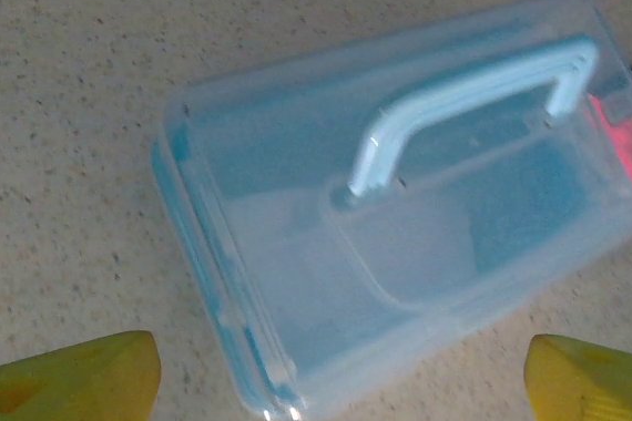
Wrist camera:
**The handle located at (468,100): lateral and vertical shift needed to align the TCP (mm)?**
Right: 47 mm / up: 32 mm.

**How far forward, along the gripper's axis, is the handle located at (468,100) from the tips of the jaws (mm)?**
95 mm.

